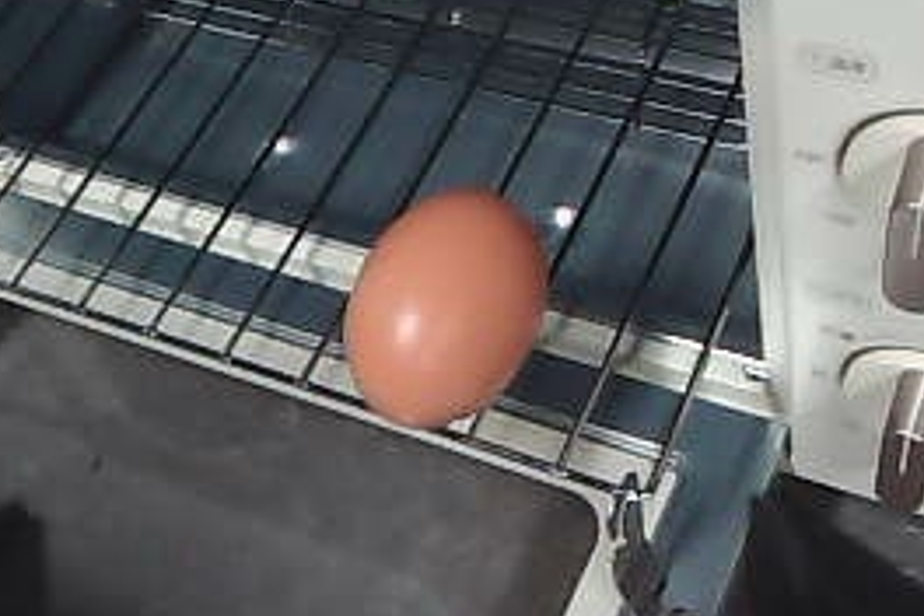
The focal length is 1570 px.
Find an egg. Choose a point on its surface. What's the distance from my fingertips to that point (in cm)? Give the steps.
Where the fingertips would meet: at (404, 549), depth ≈ 12.3 cm
Egg: at (453, 288), depth ≈ 36.7 cm
Ahead = object depth - fingertip depth = 36.7 - 12.3 = 24.4 cm
Right of the fingertips ≈ 1.3 cm
Down from the fingertips ≈ -0.2 cm
Total distance = √(ahead² + right² + down²) = √(24.4² + 1.3² + (-0.2)²) = 24.4 cm
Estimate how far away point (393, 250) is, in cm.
38.1
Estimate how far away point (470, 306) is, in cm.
36.6
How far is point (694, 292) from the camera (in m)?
0.46
